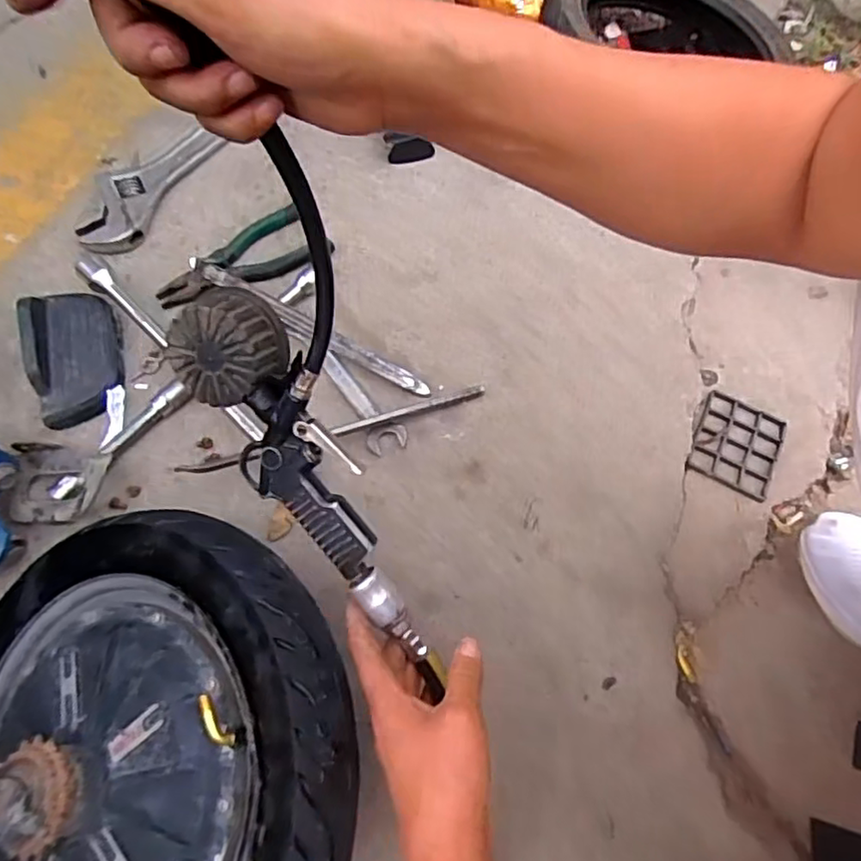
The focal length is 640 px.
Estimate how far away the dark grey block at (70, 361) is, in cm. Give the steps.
Edge pixels: (66, 293), (66, 429)
True span ≈ 14.0 cm
Span in pixels = 429 - 293 = 136 px
Depth = focal length · true span / span in pixels = 640 · 14.0 / 136 = 65.9 cm
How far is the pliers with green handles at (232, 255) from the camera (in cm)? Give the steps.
Edge pixels: (158, 291), (297, 221)
True span ≈ 17.3 cm
Span in pixels = √((297 - 158)² + (291 - 221)²) = 156 px
Depth = focal length · true span / span in pixels = 640 · 17.3 / 156 = 71.0 cm
